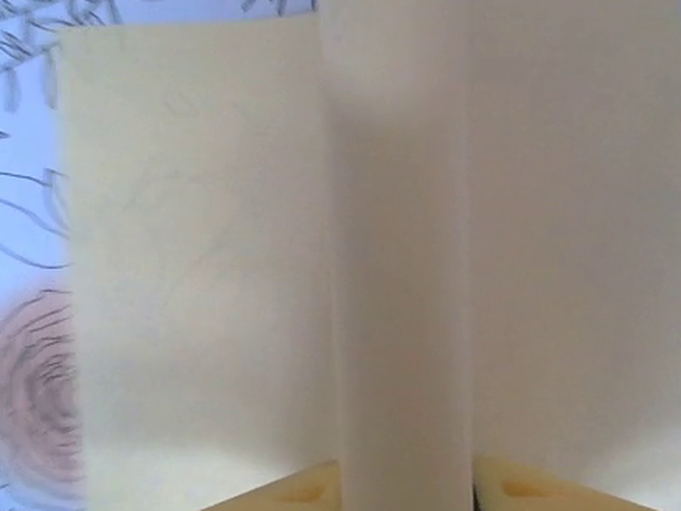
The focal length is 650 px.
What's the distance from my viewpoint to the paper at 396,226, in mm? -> 63
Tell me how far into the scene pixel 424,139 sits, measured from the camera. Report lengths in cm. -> 6.2
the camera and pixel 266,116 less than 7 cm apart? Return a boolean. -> false
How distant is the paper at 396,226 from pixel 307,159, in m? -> 0.052
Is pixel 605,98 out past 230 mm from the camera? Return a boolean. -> false
